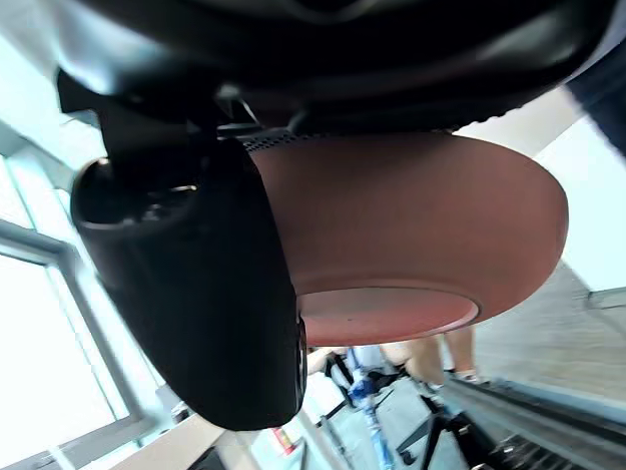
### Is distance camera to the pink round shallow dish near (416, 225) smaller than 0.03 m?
no

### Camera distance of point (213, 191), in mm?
Maybe 55 mm.

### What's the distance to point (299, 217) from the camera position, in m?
Point (299, 217) sits about 0.074 m away.

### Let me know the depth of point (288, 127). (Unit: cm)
I'd estimate 6.3 cm.

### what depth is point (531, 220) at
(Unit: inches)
3.2 in or so.

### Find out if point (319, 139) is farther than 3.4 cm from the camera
yes

